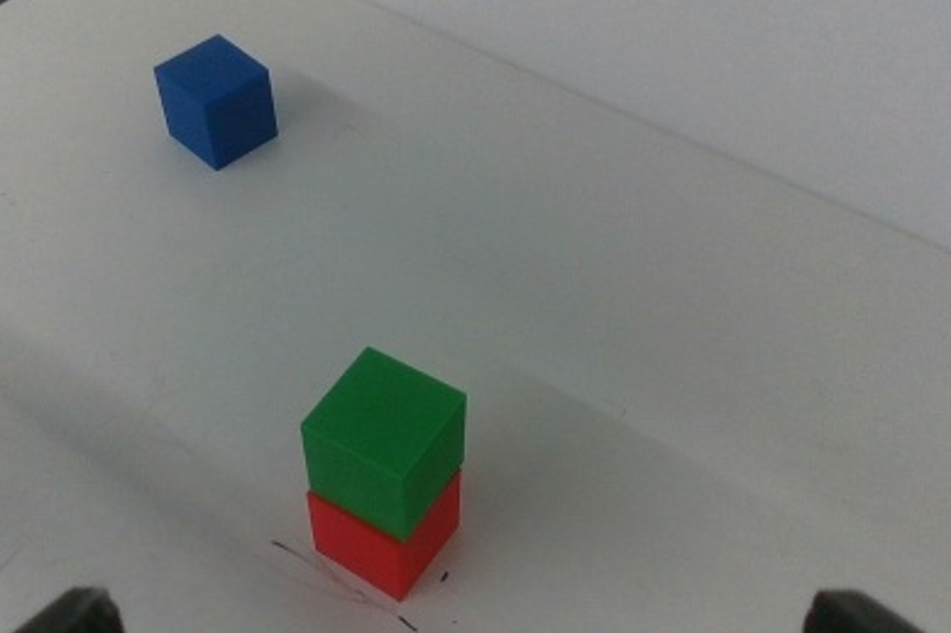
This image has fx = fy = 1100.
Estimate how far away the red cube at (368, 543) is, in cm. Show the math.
Real size ≈ 6.5 cm
Opposite edges: (315, 551), (453, 533)
Size in the image = √((453 - 315)² + (551 - 533)²) = 139 px
Distance = focal length · real size / size in the image = 1100 · 6.5 / 139 = 51.4 cm
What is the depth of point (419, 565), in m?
0.506
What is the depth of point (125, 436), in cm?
56.5
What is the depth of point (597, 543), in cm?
53.0
